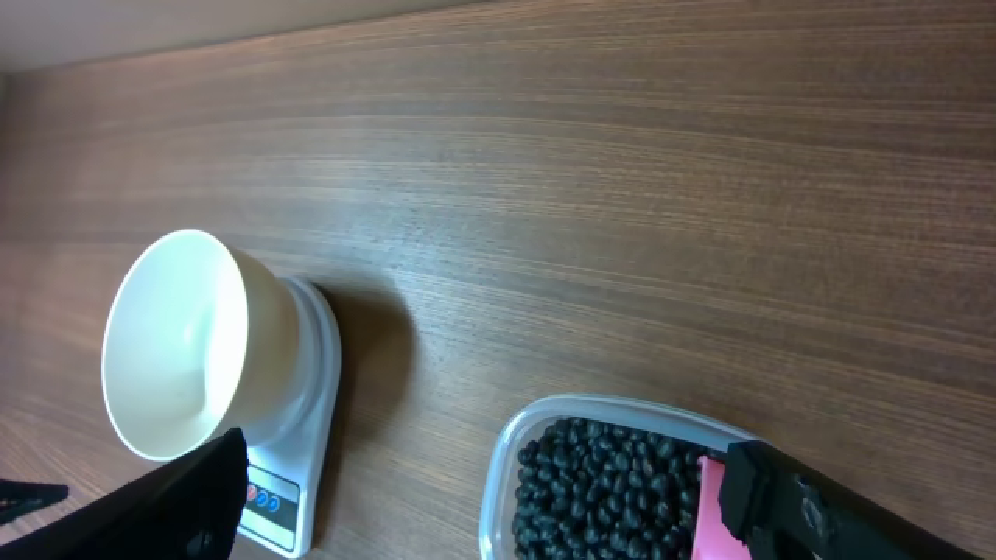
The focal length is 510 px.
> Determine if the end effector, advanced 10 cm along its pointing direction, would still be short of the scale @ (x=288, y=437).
Yes
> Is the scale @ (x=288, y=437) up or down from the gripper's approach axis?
Down
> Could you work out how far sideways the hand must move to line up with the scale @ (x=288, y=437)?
Left: 17 cm
